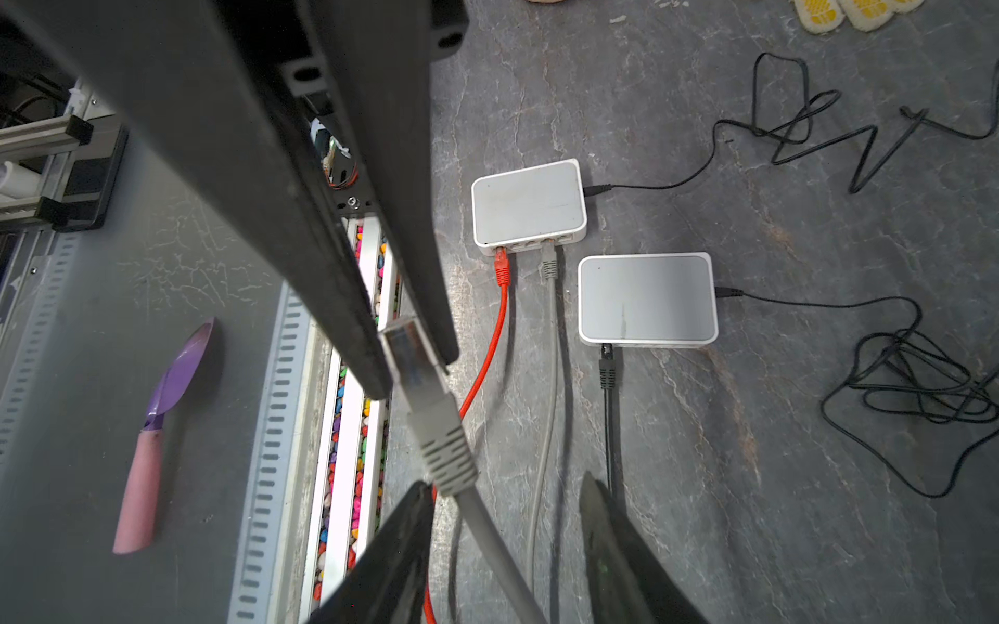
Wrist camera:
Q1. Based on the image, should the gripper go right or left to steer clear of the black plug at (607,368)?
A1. Left

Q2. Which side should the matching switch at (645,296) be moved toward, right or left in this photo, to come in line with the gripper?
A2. Left

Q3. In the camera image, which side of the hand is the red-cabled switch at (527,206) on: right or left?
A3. Right

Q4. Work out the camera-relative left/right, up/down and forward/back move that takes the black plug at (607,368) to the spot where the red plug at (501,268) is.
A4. Left 3.3 inches, up 3.1 inches, forward 1.6 inches

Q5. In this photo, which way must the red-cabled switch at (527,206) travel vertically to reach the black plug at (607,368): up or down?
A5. Down

